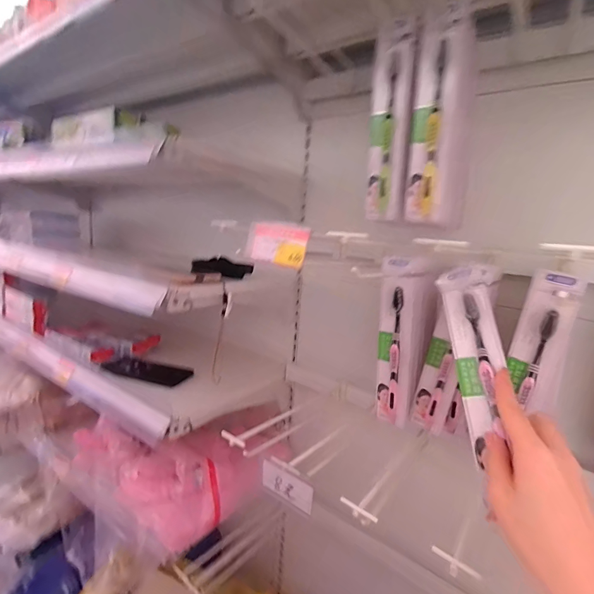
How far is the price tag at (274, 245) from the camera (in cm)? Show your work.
Edge pixels: (247, 238), (306, 250)
Real span across the line of sight ≈ 6.1 cm
Span in pixels = √((306 − 247)² + (250 − 238)²) = 60 px
Focal length ≈ 350 px
Distance from the camera = focal length × real span ÷ span in pixels = 350 × 6.1 ÷ 60 = 35.6 cm
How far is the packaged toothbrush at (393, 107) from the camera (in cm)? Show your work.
Edge pixels: (397, 20), (380, 220)
Real span across the line of sight ≈ 25.4 cm
Span in pixels = √((397 − 380)² + (220 − 20)²) = 201 px
Distance from the camera = focal length × real span ÷ span in pixels = 350 × 25.4 ÷ 201 = 44.2 cm
